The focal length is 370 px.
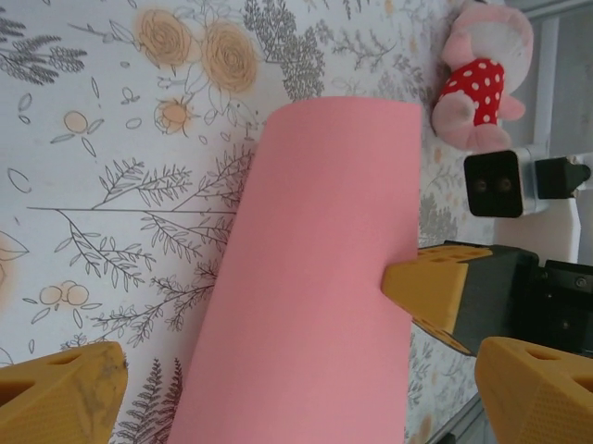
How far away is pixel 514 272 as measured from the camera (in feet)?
0.617

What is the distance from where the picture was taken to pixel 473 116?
1.284 feet

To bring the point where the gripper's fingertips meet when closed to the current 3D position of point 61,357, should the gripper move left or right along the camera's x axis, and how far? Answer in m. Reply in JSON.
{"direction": "left", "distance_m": 0.054}

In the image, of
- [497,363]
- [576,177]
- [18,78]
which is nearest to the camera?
[497,363]

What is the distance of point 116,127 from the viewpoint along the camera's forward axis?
0.565 ft

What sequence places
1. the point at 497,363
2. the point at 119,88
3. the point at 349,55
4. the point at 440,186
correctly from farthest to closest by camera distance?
the point at 440,186
the point at 349,55
the point at 119,88
the point at 497,363

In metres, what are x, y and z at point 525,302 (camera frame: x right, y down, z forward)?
(0.128, 0.044, 0.198)

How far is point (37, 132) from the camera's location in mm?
150

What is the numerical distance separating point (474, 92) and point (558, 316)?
29.3cm

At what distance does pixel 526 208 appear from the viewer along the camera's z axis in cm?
20.6

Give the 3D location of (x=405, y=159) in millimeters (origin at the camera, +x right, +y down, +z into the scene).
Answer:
(60, -33, 194)

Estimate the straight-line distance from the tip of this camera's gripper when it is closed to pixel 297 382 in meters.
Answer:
0.085

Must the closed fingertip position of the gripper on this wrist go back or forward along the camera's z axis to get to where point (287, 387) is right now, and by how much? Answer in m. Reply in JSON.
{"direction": "forward", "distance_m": 0.074}

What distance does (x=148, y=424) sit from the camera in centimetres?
19.4

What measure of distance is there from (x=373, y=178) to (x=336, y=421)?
0.394 feet

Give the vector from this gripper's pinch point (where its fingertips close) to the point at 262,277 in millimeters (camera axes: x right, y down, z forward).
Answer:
(-17, -7, 87)

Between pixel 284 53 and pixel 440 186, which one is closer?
pixel 284 53

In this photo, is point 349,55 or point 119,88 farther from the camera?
point 349,55

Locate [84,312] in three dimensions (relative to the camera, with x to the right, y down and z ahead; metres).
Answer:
(-0.096, 0.042, 0.167)

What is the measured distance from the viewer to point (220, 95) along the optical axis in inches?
8.41

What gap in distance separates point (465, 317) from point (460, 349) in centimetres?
2.2

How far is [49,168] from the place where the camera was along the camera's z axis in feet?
0.503

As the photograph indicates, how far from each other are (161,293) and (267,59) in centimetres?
16.1

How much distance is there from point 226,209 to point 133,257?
0.203ft

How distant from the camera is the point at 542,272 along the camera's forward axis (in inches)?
7.84

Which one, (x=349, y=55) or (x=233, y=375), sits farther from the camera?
(x=349, y=55)

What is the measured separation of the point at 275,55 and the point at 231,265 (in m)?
0.146
